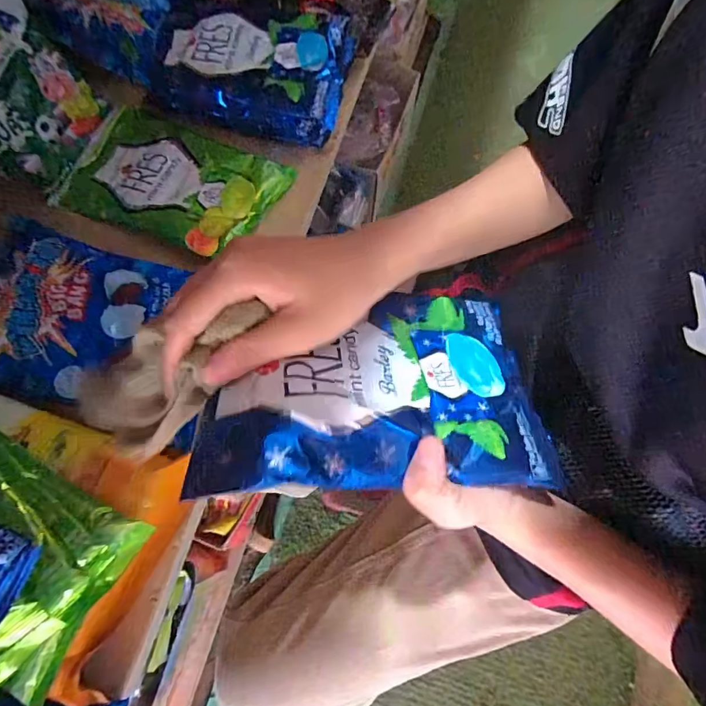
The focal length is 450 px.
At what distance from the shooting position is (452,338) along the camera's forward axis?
29.3cm

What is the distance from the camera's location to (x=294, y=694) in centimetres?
40.9

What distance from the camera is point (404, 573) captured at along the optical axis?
0.398 m

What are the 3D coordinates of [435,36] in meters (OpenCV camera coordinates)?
(0.219, -0.840, 1.200)

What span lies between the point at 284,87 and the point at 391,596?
0.499 metres

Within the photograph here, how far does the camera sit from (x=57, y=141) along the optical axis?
453 millimetres

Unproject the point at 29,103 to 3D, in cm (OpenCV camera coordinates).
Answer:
(-30.8, -23.7, 43.3)

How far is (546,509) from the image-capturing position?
267 millimetres

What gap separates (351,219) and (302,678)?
614mm

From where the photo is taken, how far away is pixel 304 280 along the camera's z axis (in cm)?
23.4

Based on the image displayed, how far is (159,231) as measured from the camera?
46.0cm

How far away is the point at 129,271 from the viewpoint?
16.66 inches

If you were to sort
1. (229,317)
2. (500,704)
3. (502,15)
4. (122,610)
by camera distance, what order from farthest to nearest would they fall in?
(502,15), (500,704), (122,610), (229,317)

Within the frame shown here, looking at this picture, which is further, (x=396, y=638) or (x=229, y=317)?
(x=396, y=638)

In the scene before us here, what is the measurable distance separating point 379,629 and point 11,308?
421 millimetres

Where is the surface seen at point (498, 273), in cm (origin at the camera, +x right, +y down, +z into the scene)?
(10.5, -5.7, 32.6)

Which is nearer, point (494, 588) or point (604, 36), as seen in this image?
point (604, 36)

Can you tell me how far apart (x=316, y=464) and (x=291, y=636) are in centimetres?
28.6

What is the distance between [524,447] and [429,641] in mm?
235

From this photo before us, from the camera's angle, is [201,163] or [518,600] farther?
[201,163]

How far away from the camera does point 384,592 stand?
39.9 centimetres

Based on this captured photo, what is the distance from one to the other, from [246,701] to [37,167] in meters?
0.554

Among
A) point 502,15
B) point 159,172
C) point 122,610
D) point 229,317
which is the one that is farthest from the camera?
point 502,15
